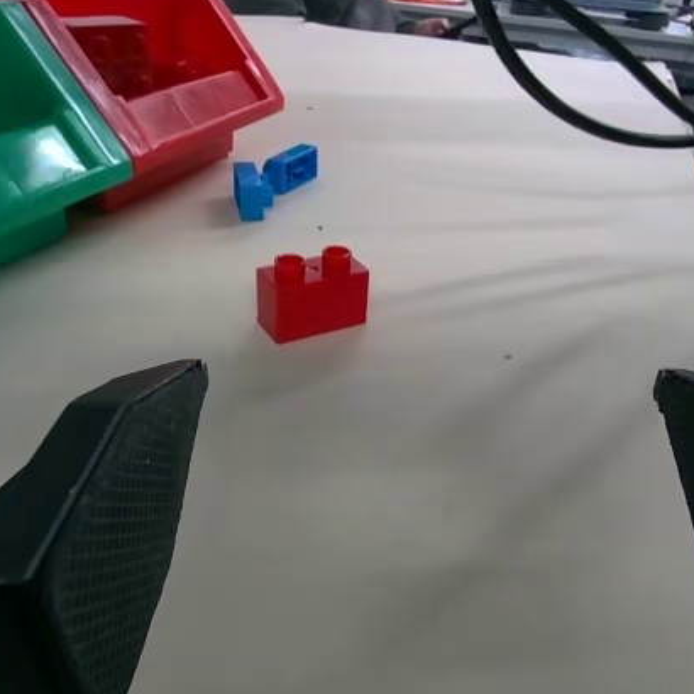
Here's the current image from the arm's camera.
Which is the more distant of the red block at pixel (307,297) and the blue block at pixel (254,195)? the blue block
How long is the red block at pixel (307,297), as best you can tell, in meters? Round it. about 0.03 m
